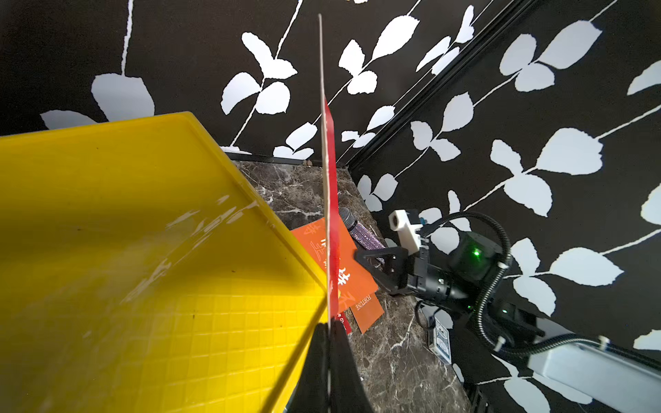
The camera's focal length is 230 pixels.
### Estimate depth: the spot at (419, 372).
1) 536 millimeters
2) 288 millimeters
1) 536 millimeters

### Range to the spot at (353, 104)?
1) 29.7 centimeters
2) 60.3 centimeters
2) 60.3 centimeters

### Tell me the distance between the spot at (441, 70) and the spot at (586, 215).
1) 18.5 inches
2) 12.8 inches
1) 18.5 inches

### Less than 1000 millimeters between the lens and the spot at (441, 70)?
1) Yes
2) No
1) Yes

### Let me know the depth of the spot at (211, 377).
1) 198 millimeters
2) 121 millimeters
2) 121 millimeters

